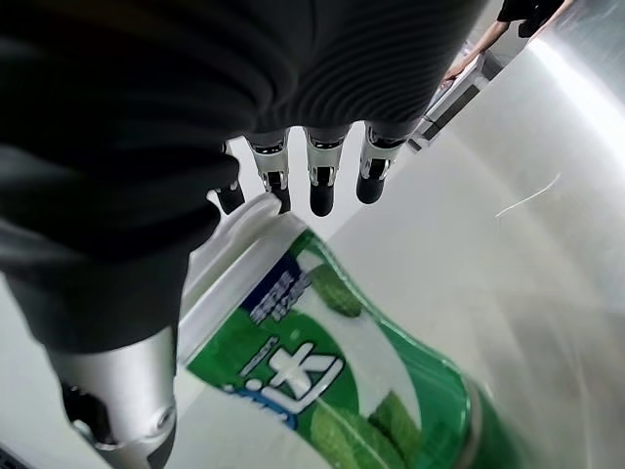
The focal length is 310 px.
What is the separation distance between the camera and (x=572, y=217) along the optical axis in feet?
0.554

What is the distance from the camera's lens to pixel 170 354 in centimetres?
7.2

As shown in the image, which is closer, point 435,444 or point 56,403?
point 435,444

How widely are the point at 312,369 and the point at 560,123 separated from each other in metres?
0.254

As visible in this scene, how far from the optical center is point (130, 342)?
6.2cm

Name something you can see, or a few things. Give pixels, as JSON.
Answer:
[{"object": "bottle", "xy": [342, 371]}]

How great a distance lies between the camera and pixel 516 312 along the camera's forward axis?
0.535 feet

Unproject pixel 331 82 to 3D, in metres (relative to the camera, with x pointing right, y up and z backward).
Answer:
(0.007, 0.036, -0.067)

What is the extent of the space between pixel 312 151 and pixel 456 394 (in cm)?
10.2

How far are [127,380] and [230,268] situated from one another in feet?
0.144

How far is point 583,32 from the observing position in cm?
25.7

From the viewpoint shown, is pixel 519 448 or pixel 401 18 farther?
pixel 519 448

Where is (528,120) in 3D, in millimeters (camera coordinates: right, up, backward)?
(192, 107, -256)

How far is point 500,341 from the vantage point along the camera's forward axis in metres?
0.160

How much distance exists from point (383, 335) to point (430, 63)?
3.02 inches

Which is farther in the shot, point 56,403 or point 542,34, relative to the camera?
point 56,403

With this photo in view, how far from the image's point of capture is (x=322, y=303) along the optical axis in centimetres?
9.6

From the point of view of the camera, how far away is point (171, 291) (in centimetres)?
6.2
